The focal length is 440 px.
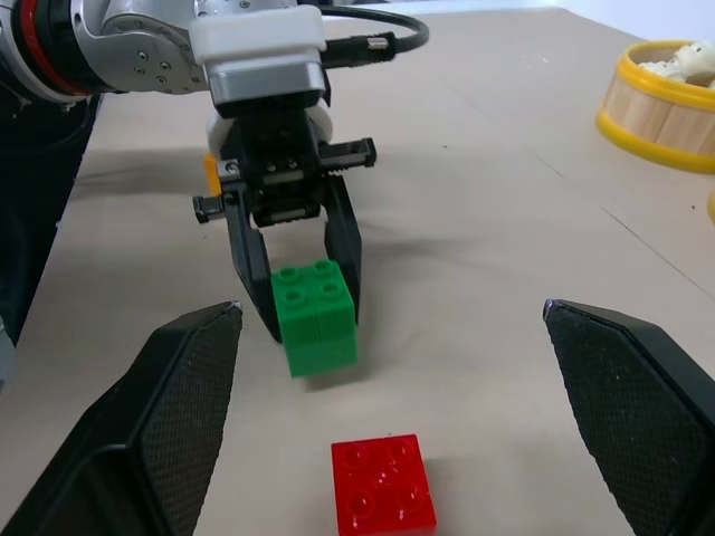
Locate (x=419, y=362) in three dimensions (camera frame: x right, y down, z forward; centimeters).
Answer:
(3.2, 4.5, 20.8)

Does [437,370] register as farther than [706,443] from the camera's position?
Yes

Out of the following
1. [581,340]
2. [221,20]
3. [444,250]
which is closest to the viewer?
[581,340]

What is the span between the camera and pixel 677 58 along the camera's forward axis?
38.8 cm

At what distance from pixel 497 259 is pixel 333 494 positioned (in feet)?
0.539

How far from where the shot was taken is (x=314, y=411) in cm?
18.9

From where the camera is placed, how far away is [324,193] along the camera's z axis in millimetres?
223

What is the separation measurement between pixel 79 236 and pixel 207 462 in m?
0.264

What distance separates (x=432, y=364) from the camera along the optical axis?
207 millimetres

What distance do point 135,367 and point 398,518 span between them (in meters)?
0.101

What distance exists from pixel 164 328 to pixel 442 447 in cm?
13.7

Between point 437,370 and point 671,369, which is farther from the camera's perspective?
point 437,370

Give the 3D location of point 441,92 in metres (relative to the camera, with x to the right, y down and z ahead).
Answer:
(0.098, -0.190, 0.472)

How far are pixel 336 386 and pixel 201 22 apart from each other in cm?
15.2

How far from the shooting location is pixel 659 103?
35.5cm

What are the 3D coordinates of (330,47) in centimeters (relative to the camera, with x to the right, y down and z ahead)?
(-0.8, -8.9, 17.7)

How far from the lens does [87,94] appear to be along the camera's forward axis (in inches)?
10.46

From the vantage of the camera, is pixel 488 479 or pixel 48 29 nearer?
pixel 488 479

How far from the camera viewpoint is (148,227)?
29.0 cm

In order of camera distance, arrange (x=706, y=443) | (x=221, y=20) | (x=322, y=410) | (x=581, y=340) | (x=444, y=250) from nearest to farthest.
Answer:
(x=706, y=443), (x=581, y=340), (x=221, y=20), (x=322, y=410), (x=444, y=250)

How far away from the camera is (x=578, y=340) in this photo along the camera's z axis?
87 millimetres

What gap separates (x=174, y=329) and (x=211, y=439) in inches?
0.84

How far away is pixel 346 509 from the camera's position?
5.26 inches
